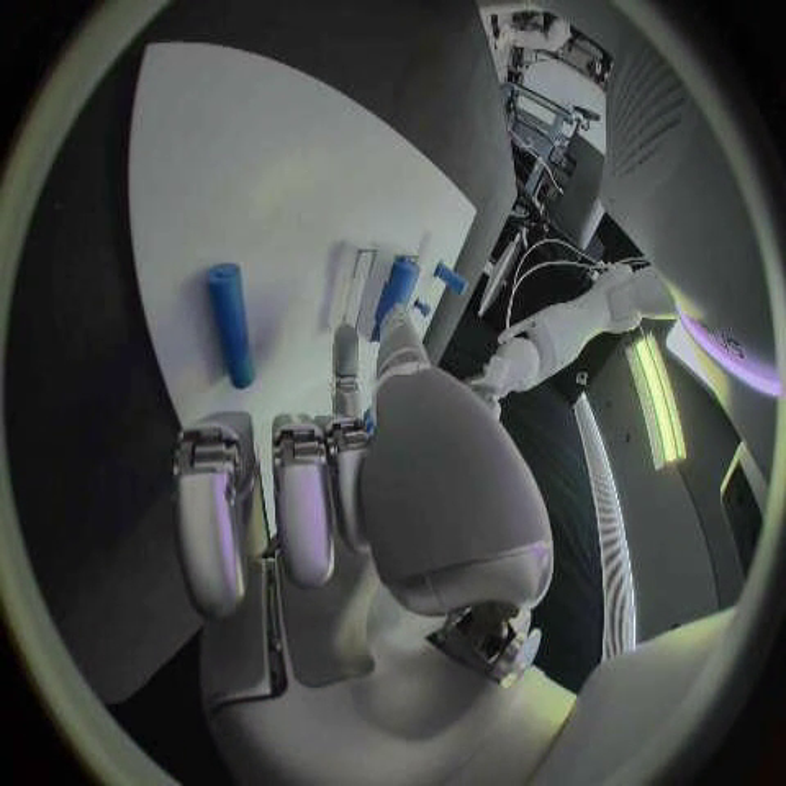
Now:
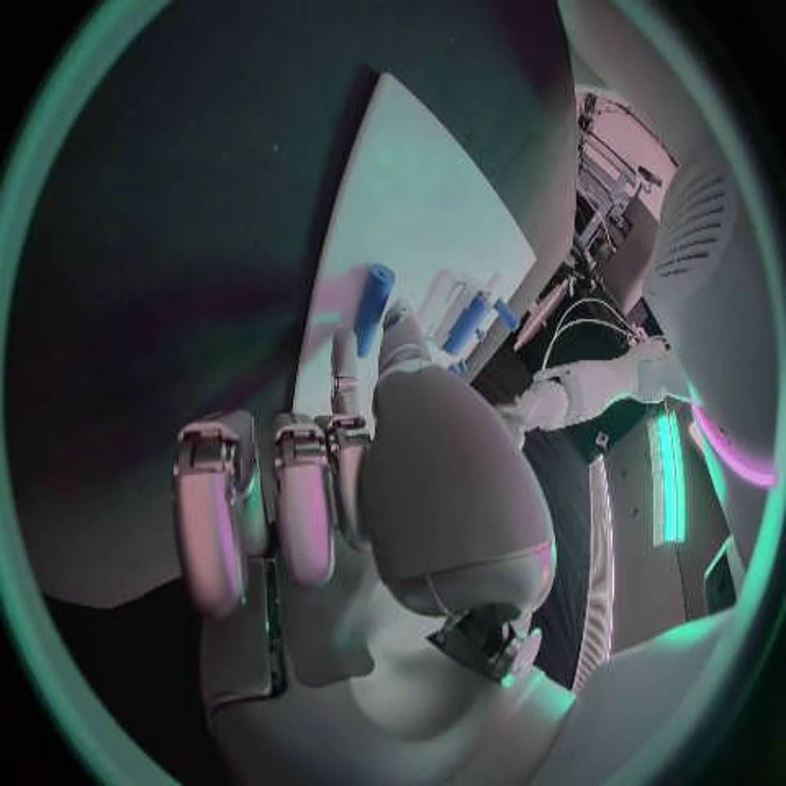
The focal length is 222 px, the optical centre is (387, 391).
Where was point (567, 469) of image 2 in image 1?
[550, 414]
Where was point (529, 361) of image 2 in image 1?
[493, 323]
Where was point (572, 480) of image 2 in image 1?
[558, 426]
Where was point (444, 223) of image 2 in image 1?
[318, 180]
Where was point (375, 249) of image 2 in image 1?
[216, 246]
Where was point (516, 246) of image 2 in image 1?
[445, 196]
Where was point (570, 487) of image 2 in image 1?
[557, 433]
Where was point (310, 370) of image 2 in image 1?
[196, 418]
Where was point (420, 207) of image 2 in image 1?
[266, 169]
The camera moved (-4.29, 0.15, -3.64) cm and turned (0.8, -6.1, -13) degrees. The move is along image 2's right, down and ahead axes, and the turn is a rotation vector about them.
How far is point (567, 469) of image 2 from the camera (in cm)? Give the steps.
Same point in image 1: (550, 414)
Lens distortion: too large to triangulate
Estimated depth ≈ 187.1 cm
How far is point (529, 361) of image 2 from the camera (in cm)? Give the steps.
Same point in image 1: (493, 323)
Lens distortion: too large to triangulate
Estimated depth ≈ 227.7 cm
